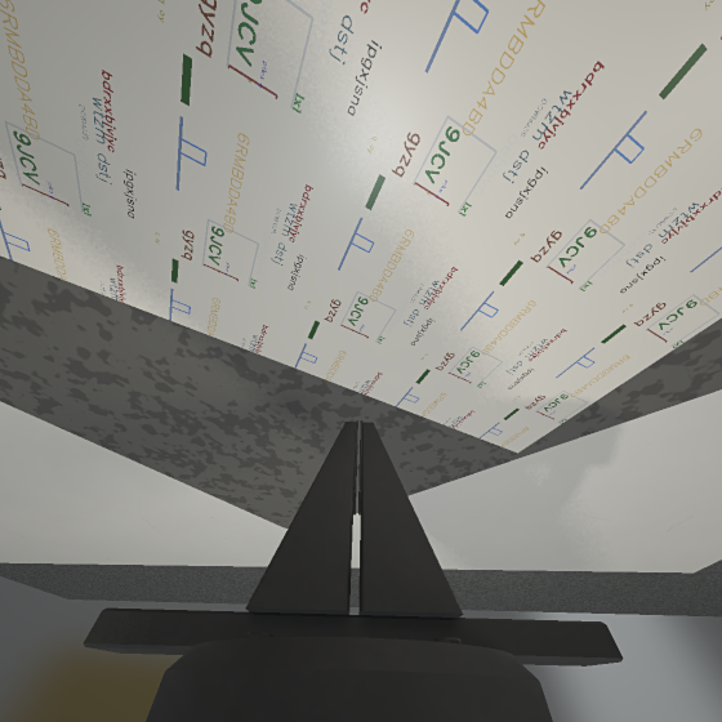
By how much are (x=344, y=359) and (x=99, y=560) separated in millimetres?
398

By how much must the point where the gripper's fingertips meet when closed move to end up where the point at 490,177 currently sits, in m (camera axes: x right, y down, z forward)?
(0.036, -0.078, -0.033)

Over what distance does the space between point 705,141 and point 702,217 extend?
2.0 cm

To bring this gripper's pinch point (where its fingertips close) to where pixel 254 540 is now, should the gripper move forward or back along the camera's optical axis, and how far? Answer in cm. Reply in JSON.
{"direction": "forward", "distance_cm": 13.6}

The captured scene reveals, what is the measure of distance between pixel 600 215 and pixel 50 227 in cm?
16.6

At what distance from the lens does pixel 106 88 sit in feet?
0.210

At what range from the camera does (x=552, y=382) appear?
11.5 cm

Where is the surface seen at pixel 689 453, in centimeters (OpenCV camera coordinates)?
(17.5, 4.9, 14.2)

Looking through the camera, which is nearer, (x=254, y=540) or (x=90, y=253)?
(x=90, y=253)

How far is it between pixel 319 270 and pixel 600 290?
0.095m

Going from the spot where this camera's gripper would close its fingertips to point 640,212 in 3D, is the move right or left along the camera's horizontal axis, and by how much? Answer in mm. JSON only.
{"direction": "right", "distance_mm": 80}

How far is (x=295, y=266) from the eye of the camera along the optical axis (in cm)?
8.8

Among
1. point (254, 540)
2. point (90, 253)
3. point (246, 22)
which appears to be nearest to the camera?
point (246, 22)

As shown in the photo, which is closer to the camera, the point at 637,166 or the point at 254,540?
the point at 637,166

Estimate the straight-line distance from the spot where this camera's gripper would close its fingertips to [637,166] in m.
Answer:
0.114

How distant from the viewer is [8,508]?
0.217 meters

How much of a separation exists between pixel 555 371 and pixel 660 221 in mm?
57

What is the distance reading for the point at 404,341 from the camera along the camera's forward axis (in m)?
0.105

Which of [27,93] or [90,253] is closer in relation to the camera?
[27,93]

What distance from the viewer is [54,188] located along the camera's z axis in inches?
3.04

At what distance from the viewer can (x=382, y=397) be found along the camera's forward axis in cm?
12.4

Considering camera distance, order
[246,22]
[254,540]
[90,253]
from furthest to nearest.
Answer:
[254,540]
[90,253]
[246,22]

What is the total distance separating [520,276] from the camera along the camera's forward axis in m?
0.088

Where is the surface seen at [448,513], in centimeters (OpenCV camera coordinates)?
(6.4, 11.2, 19.5)

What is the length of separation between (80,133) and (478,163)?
0.342ft

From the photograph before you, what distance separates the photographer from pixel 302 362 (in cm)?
11.3

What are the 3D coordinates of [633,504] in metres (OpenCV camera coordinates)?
(0.181, 0.096, 0.177)
